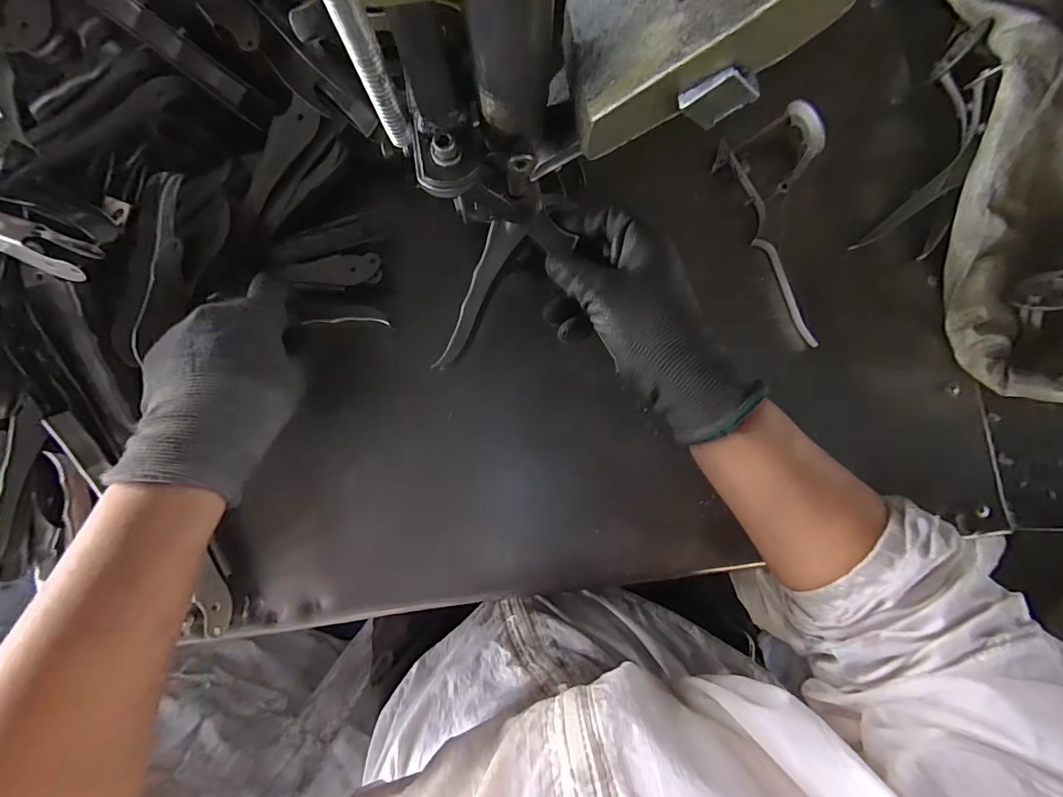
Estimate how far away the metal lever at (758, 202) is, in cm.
34.3
